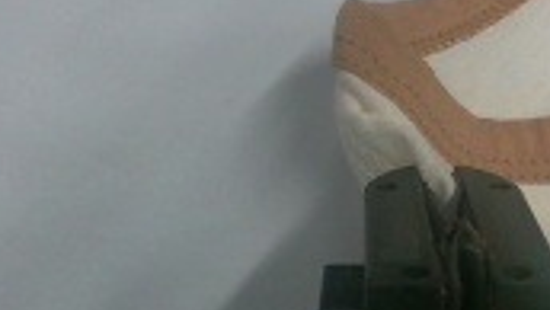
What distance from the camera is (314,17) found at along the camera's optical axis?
14.4cm

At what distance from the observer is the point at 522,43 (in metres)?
0.137

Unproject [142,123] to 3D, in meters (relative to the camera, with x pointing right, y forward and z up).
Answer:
(-0.024, 0.137, 0.006)

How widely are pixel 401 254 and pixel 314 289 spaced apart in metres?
0.039

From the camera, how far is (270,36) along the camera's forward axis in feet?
0.467

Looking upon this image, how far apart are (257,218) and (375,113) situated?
31 millimetres

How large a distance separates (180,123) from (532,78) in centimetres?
6.9

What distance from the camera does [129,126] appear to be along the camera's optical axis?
5.38 inches

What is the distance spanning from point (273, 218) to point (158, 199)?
2.1 centimetres

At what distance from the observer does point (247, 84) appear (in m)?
0.138

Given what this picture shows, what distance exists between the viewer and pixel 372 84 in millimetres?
113

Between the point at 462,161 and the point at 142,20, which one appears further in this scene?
the point at 142,20

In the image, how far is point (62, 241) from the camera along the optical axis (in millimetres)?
128

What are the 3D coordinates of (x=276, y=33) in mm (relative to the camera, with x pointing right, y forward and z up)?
(1, 143, 24)

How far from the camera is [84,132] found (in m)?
0.137

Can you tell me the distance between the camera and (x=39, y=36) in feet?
0.482

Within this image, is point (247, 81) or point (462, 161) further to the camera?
point (247, 81)

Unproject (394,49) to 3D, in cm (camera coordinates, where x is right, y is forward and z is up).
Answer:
(2.1, 12.1, 1.8)

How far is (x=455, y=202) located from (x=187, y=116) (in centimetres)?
5.8

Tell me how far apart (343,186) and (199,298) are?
31 mm
